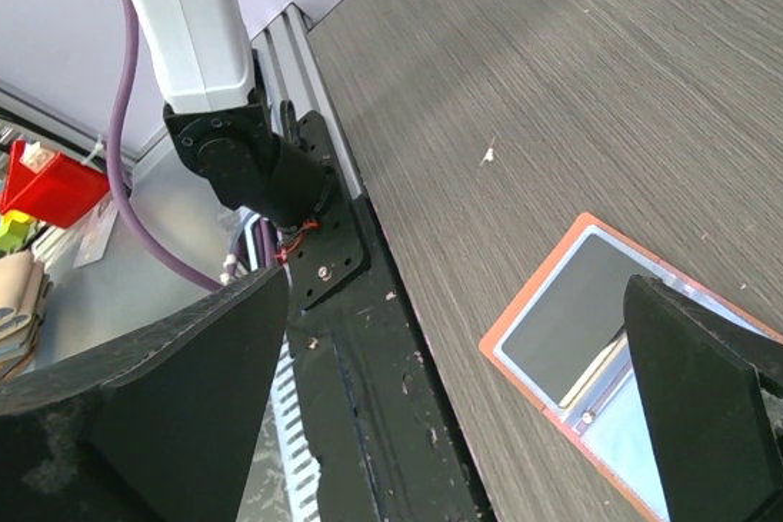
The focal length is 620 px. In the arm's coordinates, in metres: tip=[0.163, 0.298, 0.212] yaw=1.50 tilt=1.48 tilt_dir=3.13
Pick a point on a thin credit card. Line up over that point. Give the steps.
Thin credit card: pixel (557, 348)
Spot straight below the gripper: (683, 447)
Gap right in the picture ≈ -0.054 m
Gap up in the picture ≈ 0.056 m
Picture right, in the arm's axes = (cos(yaw), sin(yaw)) = (cos(1.50), sin(1.50)) = (0.071, 0.997)
Picture up, in the arm's axes = (-sin(yaw), cos(yaw)) = (-0.997, 0.071)
Move = gap right * picture right + gap up * picture up = -0.054 * (0.071, 0.997) + 0.056 * (-0.997, 0.071) = (-0.060, -0.050) m
Goal = tip + move = (0.163, 0.298) + (-0.060, -0.050) = (0.103, 0.248) m
Distance to move = sqrt((-0.060)^2 + (-0.050)^2) = 0.078 m
Lined up before the move (within 0.02 m)? 0.078 >= 0.02, so no
